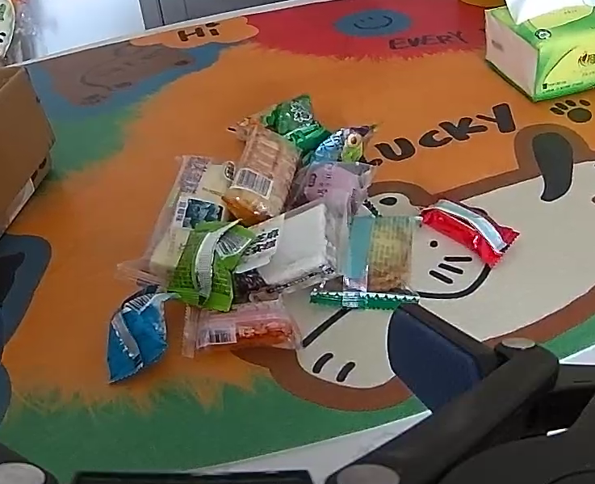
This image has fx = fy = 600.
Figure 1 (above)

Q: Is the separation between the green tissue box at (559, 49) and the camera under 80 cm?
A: yes
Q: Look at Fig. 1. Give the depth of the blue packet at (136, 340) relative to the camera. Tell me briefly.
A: Approximately 32.5 cm.
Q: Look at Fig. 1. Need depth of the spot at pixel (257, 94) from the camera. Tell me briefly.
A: The camera is 57.8 cm from the spot at pixel (257, 94).
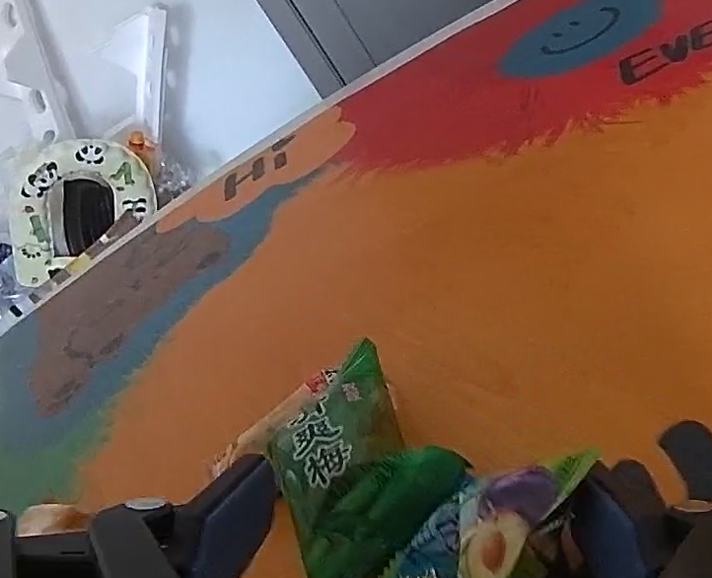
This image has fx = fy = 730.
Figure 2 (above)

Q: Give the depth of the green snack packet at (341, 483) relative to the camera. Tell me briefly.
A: Depth: 17.4 cm.
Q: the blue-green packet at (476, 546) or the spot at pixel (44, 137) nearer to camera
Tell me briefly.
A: The blue-green packet at (476, 546) is the nearer one.
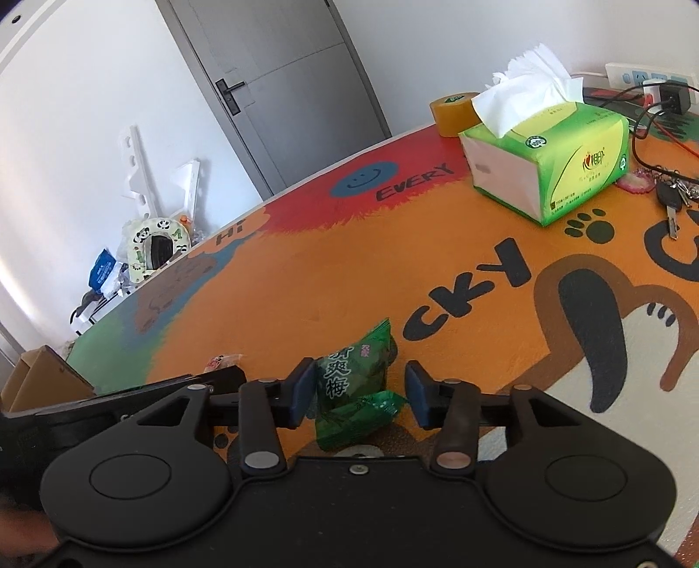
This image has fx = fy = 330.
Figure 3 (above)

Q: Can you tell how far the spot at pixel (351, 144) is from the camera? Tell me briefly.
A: It's roughly 183.2 cm from the lens.
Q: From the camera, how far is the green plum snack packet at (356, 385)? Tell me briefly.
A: Looks like 12.8 cm.
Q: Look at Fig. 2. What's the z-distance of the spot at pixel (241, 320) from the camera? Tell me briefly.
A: 33.1 cm from the camera.
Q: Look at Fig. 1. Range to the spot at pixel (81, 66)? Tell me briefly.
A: I'd estimate 68.4 cm.
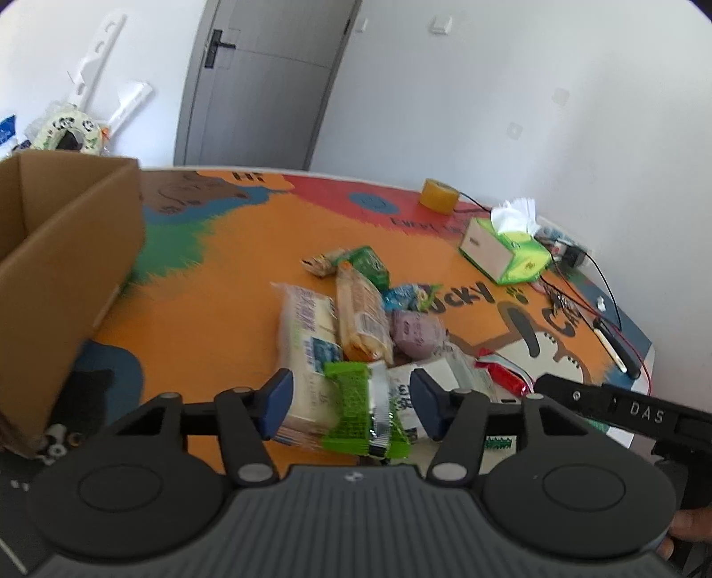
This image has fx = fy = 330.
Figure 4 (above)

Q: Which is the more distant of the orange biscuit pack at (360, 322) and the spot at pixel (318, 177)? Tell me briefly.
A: The more distant is the spot at pixel (318, 177).
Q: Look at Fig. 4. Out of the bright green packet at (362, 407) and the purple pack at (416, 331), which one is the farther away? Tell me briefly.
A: That would be the purple pack.
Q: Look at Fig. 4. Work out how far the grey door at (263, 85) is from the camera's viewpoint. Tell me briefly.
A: I'd estimate 155.7 cm.
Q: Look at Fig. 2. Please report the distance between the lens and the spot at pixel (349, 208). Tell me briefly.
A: It's 35.2 cm away.
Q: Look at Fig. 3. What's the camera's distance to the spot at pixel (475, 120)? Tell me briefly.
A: It's 39.3 cm away.
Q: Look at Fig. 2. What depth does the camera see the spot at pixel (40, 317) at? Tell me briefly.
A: The depth is 52.4 cm.
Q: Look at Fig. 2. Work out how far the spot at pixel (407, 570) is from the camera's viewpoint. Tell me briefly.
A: About 16.1 cm from the camera.
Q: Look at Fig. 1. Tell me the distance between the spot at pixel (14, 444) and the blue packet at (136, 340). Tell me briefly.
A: Roughly 9.2 cm.
